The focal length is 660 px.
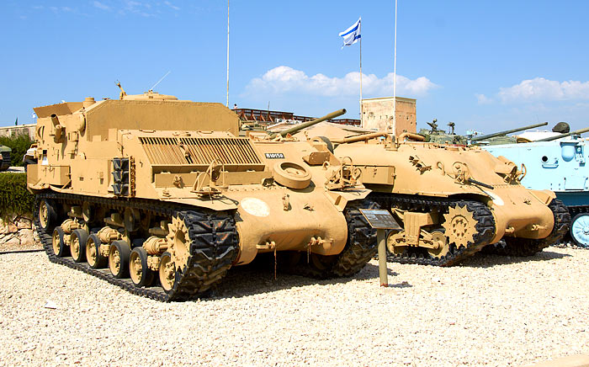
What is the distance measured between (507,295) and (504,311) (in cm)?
118

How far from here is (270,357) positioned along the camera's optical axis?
21.3ft

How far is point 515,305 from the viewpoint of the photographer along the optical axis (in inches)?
362

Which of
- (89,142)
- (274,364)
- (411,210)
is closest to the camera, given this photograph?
(274,364)

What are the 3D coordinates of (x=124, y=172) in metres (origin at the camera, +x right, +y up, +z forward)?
(-2.50, 0.15, 9.67)

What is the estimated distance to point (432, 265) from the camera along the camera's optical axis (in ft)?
42.5

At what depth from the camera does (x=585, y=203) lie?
53.3ft

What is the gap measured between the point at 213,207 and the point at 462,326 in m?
3.43

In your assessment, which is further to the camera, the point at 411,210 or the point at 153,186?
the point at 411,210

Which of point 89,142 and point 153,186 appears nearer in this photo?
point 153,186

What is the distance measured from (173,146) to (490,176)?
7000 millimetres

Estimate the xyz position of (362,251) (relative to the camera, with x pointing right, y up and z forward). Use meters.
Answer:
(1.04, -1.04, 10.10)

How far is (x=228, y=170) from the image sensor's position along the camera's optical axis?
998 centimetres

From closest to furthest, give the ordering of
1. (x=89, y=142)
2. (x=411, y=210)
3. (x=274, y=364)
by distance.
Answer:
1. (x=274, y=364)
2. (x=89, y=142)
3. (x=411, y=210)

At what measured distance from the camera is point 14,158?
30.2 metres

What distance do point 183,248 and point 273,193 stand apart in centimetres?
172

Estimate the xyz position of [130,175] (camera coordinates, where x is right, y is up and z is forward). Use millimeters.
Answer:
(-2404, 117, 9633)

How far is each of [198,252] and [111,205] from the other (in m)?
3.18

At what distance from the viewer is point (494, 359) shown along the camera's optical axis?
6574 millimetres

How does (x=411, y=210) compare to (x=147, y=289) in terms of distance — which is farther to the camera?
(x=411, y=210)

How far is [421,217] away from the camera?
1332 centimetres

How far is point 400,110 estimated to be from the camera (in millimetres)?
28672

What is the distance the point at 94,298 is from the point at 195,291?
1.60m
